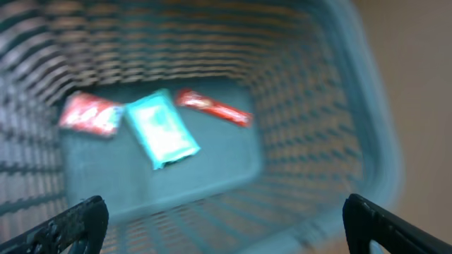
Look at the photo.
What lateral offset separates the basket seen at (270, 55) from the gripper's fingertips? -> Right: 7.8 cm
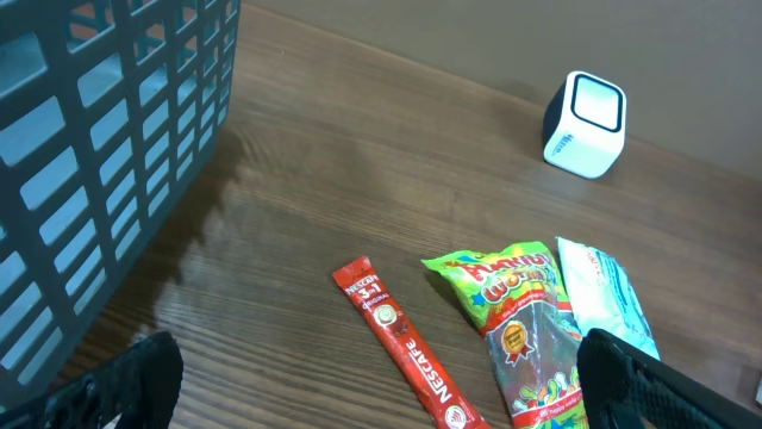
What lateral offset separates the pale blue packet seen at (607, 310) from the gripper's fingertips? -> Right: 19.2 cm
